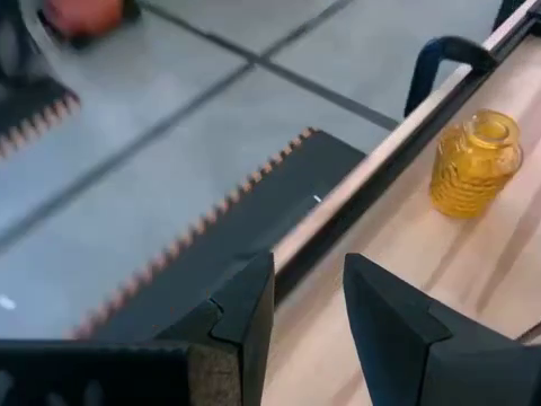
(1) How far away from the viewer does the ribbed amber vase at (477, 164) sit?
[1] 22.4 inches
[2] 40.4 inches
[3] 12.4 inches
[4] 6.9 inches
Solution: [3] 12.4 inches
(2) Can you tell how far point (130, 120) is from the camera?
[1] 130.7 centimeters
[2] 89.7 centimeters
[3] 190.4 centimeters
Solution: [3] 190.4 centimeters
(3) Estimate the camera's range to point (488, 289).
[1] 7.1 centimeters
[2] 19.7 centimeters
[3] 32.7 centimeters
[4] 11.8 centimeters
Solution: [3] 32.7 centimeters
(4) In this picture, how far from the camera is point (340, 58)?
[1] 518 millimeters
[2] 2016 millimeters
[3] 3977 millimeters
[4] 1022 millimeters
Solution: [2] 2016 millimeters
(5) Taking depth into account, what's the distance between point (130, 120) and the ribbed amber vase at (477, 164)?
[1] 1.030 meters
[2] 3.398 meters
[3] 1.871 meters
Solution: [3] 1.871 meters
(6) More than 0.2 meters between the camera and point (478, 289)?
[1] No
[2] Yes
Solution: [2] Yes
